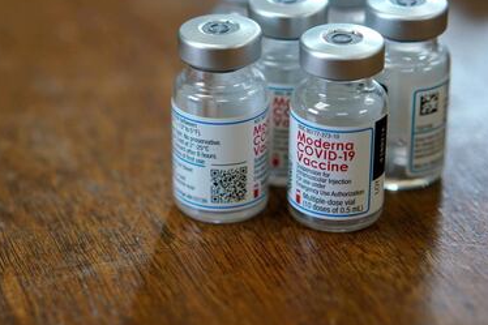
Prompt: What depth does the camera see the vaccine vial at 218,120 at? Roughly is fine.
Response: 472 mm

Prompt: dist the silver vial cap at 219,42 to the vaccine vial at 218,120? Roughly is fine.
Response: 19 mm

Prompt: How far is the vial label at 219,161 from where the picture was taken? Roughly is fine.
Response: 477 mm

